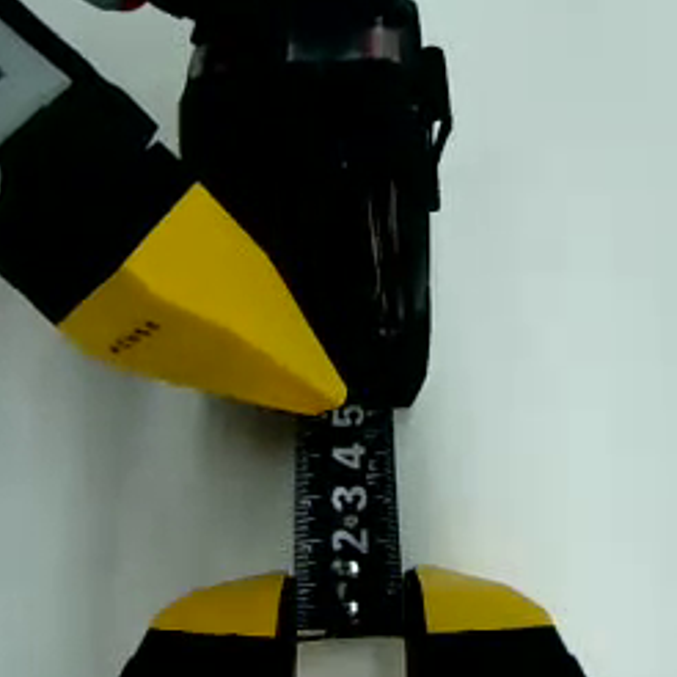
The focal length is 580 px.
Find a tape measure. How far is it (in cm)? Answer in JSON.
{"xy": [350, 527], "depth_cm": 11.5}
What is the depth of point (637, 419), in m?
0.13
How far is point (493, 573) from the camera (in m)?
0.12
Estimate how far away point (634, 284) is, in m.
0.15
